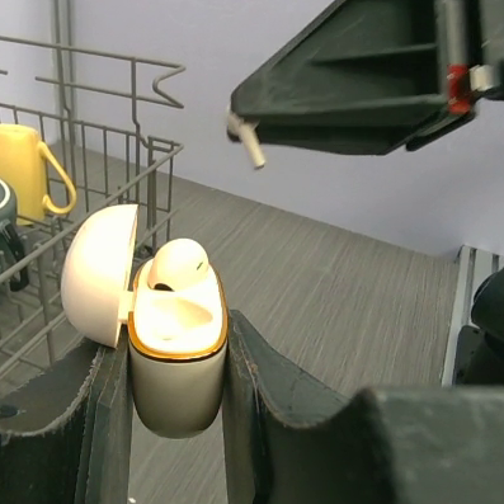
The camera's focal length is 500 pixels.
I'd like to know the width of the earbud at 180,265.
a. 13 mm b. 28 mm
a
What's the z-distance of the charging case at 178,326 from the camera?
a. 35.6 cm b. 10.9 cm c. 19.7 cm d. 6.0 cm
b
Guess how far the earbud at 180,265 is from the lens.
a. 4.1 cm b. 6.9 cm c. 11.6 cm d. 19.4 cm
c
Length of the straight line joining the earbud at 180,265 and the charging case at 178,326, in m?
0.015 m
